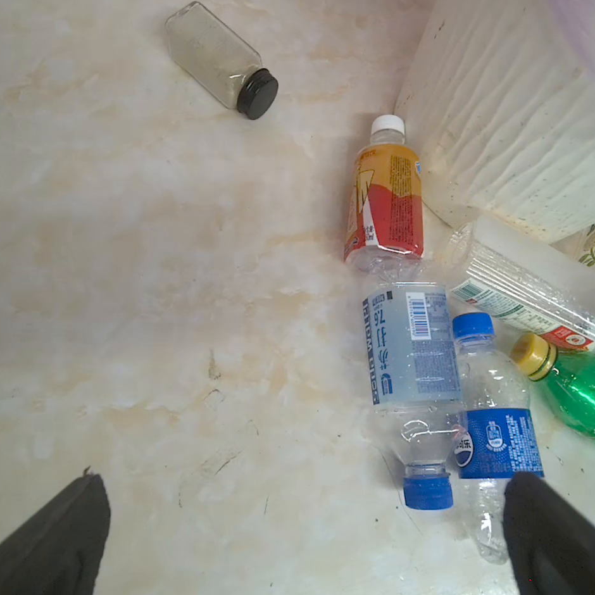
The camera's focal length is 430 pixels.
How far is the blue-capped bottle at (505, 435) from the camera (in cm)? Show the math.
Real size ≈ 5.5 cm
Edge pixels: (453, 440), (534, 433)
Size in the image = √((534 - 453)² + (440 - 433)²) = 81 px
Depth = focal length · real size / size in the image = 430 · 5.5 / 81 = 29.2 cm
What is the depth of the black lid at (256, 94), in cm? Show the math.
Real size ≈ 3.9 cm
Edge pixels: (244, 113), (270, 74)
Size in the image = √((270 - 244)² + (113 - 74)²) = 47 px
Depth = focal length · real size / size in the image = 430 · 3.9 / 47 = 35.7 cm
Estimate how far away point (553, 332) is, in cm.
32.8
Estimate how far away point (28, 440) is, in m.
0.289
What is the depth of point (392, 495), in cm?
31.1
